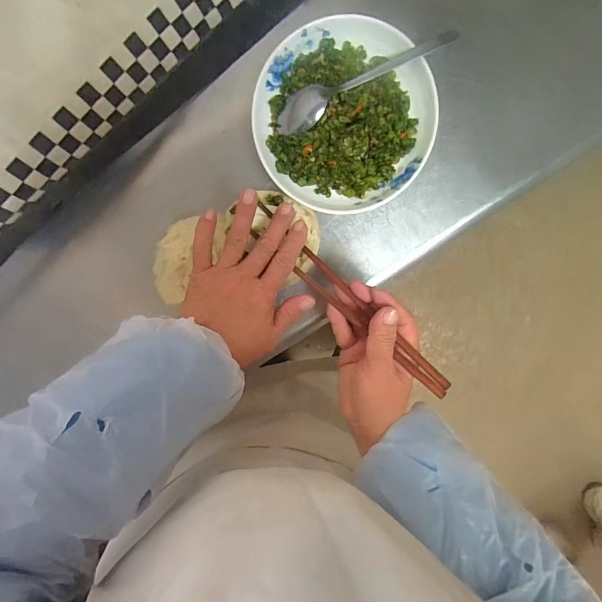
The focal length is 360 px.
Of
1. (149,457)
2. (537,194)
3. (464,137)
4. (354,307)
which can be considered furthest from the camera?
(537,194)

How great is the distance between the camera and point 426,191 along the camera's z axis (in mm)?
394

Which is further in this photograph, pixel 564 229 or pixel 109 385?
pixel 564 229

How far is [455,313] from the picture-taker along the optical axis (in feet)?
3.952

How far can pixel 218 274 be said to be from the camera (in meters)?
0.316

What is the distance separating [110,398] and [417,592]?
199 mm

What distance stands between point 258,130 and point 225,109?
2.28 inches

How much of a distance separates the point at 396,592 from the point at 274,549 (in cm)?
5.4

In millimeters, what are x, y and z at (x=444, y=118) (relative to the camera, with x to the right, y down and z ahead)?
(150, -191, 382)

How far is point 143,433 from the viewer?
0.771 ft

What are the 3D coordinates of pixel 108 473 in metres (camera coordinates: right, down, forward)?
(-0.115, 0.103, 0.218)

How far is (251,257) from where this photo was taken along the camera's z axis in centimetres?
32.6

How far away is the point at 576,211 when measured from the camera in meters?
1.114

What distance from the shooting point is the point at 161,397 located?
0.246 meters

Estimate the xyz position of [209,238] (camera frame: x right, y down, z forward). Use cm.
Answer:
(-8.1, -5.5, 32.4)

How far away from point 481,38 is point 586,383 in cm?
123.3

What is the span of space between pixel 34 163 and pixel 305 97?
251mm

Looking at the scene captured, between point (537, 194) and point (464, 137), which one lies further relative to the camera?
point (537, 194)

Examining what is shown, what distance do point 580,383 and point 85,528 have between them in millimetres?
1434

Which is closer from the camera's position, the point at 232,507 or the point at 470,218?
the point at 232,507

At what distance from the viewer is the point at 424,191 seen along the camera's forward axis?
394 mm

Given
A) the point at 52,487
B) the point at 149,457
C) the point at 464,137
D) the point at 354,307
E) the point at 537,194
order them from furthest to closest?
the point at 537,194, the point at 464,137, the point at 354,307, the point at 149,457, the point at 52,487

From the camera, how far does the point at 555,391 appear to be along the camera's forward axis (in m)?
1.197
